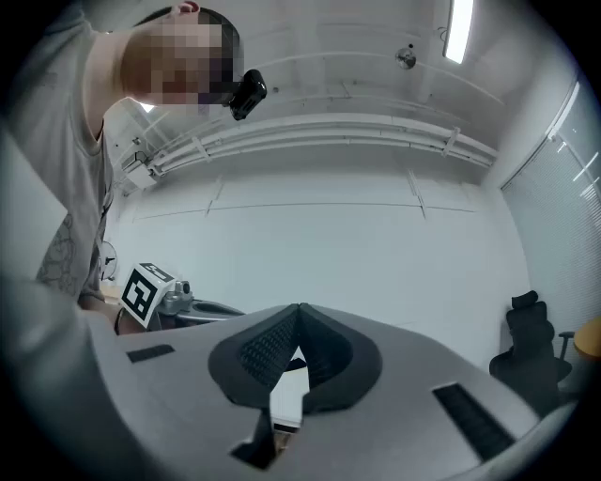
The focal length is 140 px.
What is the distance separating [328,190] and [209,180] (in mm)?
1630

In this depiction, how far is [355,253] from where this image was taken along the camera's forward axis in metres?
1.085

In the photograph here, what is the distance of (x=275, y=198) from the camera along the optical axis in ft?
4.578

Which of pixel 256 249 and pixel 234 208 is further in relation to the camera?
pixel 234 208

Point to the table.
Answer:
(287,395)

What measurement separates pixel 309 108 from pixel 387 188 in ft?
4.496

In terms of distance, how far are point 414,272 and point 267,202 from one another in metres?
1.481

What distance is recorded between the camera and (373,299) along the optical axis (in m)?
0.933

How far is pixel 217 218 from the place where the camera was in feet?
4.686

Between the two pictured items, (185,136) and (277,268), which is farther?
(185,136)

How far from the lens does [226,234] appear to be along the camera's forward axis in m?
1.327

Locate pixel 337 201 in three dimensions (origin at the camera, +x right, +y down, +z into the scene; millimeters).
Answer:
(335, -335, 1283)

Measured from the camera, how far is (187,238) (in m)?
1.401

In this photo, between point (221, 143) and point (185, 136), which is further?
point (185, 136)

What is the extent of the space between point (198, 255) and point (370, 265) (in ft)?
5.380

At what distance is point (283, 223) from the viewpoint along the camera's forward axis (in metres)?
1.279

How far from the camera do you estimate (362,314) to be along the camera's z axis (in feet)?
2.974

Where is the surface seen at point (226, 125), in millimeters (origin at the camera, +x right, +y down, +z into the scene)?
(-1064, -1586, 1556)
